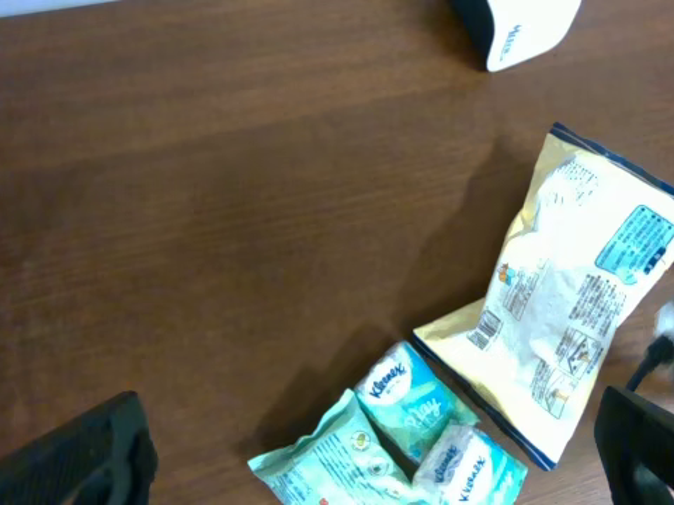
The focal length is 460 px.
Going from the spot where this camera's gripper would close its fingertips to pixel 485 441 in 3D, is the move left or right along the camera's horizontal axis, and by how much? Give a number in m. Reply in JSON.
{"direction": "right", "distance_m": 0.084}

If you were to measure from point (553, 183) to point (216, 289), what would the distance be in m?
0.26

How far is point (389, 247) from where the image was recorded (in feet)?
1.20

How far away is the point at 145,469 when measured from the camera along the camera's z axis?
0.10m

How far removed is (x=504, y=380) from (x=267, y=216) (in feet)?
0.71

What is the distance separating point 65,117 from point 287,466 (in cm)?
33.0

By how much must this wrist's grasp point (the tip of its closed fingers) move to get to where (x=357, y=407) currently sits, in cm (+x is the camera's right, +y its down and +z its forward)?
(0.7, 6.9, 20.8)

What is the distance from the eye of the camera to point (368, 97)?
0.40m

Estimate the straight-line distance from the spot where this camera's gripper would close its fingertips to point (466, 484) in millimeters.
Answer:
211

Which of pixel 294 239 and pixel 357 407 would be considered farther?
pixel 294 239

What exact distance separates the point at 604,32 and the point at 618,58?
0.100ft

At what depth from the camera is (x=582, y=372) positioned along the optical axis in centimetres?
28.8

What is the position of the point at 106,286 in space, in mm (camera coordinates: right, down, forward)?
(-172, 26, 356)

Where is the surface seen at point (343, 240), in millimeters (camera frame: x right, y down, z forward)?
(6, -10, 367)

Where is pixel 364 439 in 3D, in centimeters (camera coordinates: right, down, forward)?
(1.8, 12.1, 29.3)

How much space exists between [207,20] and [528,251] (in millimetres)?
345

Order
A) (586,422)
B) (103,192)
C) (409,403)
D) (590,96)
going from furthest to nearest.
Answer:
1. (590,96)
2. (103,192)
3. (586,422)
4. (409,403)

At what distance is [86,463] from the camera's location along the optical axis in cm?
7.9

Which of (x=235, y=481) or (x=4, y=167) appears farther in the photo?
(x=4, y=167)

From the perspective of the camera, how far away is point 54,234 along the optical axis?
0.37m

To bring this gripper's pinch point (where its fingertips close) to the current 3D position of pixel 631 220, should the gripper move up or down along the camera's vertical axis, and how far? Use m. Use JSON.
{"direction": "up", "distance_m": 0.057}

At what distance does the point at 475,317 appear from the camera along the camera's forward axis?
32.6cm

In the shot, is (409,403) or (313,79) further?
(313,79)

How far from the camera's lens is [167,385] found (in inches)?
13.24

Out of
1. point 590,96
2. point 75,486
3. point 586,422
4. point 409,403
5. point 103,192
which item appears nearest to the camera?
point 75,486

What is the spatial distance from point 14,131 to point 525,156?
16.80 inches

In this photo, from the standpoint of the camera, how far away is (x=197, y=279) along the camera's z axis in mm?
357
